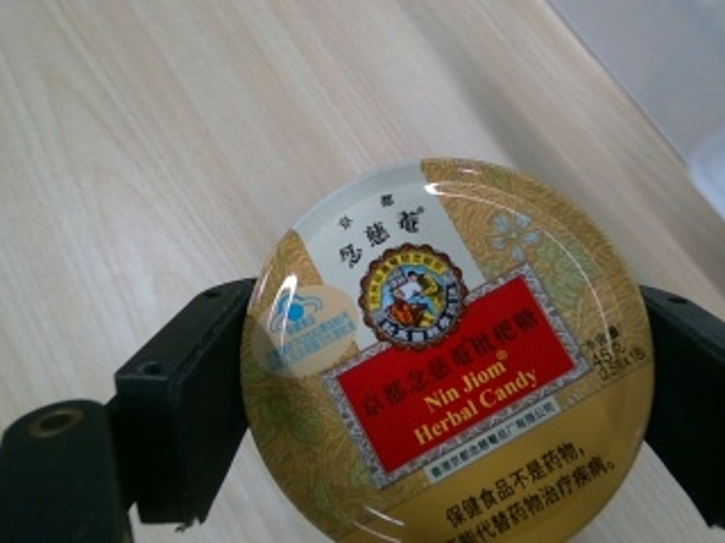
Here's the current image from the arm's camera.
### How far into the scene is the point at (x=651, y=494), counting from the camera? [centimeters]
Approximately 13.6 centimeters

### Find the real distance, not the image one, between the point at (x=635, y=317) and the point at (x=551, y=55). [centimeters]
Approximately 12.9 centimeters

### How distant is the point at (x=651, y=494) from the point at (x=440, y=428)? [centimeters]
Approximately 10.6 centimeters

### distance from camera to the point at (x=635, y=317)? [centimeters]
Approximately 7.0 centimeters

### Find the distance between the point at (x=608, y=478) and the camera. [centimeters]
Approximately 6.7 centimeters

